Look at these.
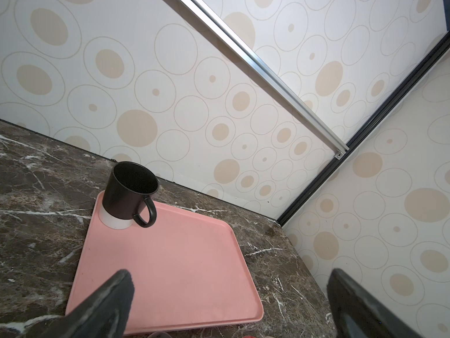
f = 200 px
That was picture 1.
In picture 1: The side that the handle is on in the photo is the left.
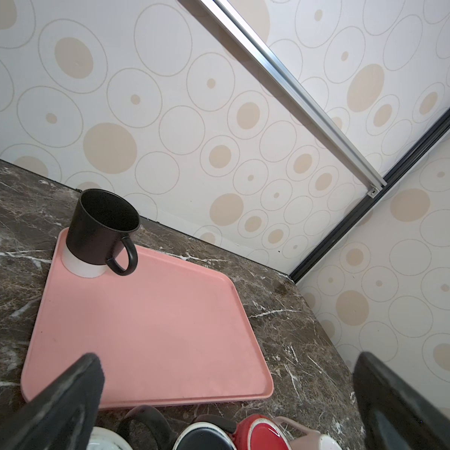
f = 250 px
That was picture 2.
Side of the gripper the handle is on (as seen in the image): left
